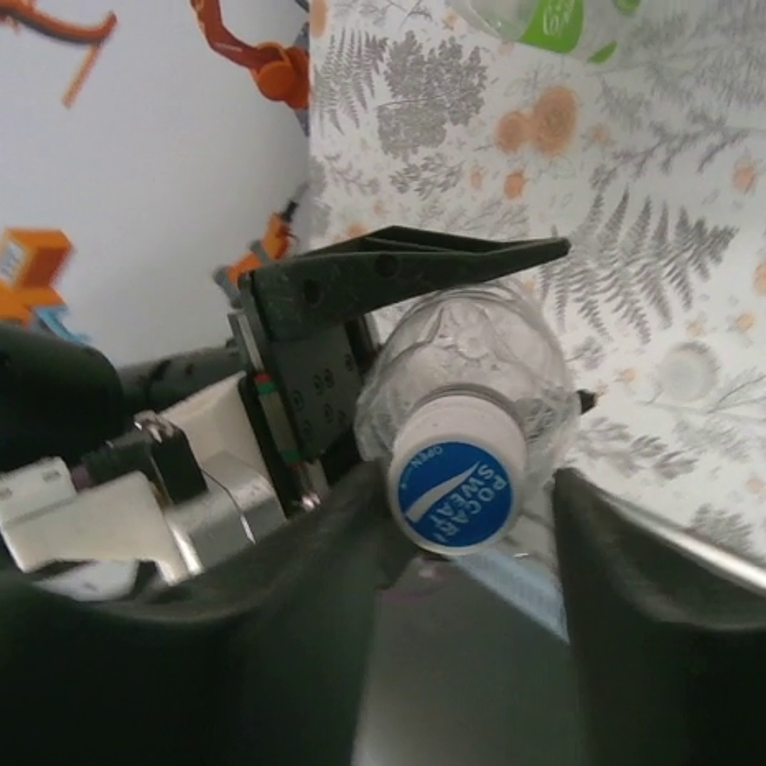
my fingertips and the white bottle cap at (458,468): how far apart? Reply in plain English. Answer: From the end effector fingertips to the white bottle cap at (458,468) it is 0.017 m.
